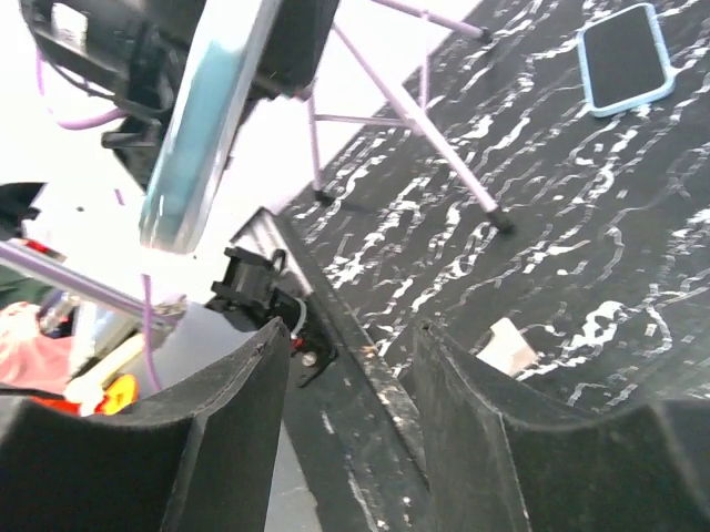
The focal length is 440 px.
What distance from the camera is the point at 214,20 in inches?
2.87

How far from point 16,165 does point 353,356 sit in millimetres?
374

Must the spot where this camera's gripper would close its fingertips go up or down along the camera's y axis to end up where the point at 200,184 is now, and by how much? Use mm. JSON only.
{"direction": "up", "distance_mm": 36}

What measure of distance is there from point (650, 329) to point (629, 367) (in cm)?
3.5

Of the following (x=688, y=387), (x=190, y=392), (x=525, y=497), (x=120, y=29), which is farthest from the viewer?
(x=688, y=387)

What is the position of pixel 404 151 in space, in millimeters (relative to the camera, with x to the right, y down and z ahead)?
(74, -180, 658)

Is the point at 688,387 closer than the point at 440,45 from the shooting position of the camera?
Yes

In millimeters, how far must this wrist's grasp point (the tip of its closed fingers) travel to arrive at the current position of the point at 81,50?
210

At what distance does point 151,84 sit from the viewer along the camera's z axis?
10.00 inches

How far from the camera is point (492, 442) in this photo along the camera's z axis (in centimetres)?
6.5

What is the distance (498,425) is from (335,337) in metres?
0.502

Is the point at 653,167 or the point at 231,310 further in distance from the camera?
the point at 231,310

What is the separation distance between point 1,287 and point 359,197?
3.735 ft

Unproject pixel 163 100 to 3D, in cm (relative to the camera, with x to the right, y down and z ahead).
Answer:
(-11.6, -10.3, 26.1)

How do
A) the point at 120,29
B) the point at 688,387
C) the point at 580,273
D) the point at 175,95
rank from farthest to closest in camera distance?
the point at 580,273 > the point at 688,387 > the point at 175,95 > the point at 120,29

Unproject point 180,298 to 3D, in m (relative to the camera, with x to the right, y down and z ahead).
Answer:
(-0.350, 0.056, 0.865)

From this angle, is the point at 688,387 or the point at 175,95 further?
the point at 688,387

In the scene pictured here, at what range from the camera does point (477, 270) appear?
1.550 feet

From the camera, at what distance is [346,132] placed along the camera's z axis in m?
0.785

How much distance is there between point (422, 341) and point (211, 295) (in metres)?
0.402

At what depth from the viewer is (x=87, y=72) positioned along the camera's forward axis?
0.802 feet

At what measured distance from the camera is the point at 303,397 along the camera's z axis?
1.773ft

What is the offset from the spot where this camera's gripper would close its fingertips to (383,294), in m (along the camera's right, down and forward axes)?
(0.036, 0.010, 0.392)

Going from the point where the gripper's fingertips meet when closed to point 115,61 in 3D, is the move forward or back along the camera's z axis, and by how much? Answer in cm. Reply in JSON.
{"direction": "forward", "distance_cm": 7.9}

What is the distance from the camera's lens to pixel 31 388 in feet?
4.504

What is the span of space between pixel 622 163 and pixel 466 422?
0.447 metres

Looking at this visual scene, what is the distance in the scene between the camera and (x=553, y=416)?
0.068 meters
